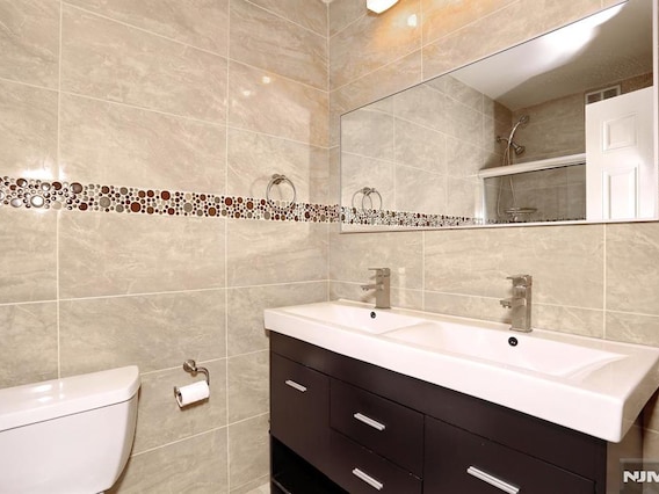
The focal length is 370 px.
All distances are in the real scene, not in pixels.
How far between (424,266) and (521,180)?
0.50 metres

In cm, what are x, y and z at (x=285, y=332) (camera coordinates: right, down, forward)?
(-18, 36, 154)

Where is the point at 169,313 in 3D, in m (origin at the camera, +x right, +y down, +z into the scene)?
(-0.64, 0.27, 1.47)

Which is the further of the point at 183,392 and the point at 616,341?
the point at 183,392

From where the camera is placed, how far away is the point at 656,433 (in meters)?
1.04

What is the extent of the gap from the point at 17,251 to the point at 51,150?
13.8 inches

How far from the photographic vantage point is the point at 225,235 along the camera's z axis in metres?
1.63

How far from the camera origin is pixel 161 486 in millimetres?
1446

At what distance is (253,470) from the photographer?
67.9 inches

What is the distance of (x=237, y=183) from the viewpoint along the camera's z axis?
167 cm

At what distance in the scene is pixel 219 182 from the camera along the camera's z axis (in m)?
1.61

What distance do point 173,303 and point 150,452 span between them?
0.58m

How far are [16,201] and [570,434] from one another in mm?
1643

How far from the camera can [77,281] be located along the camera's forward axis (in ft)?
4.17

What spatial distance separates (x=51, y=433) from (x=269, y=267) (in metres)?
1.00

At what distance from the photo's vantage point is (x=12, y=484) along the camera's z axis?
3.26 ft

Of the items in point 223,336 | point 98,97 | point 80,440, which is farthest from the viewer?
point 223,336

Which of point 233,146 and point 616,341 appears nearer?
point 616,341

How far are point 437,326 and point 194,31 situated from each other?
155cm

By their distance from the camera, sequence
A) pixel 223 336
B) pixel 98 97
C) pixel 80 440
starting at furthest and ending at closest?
1. pixel 223 336
2. pixel 98 97
3. pixel 80 440

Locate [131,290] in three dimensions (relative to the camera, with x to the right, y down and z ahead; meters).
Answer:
(-0.75, 0.17, 1.38)

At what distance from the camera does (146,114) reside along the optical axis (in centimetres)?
142

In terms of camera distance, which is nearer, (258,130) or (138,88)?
(138,88)
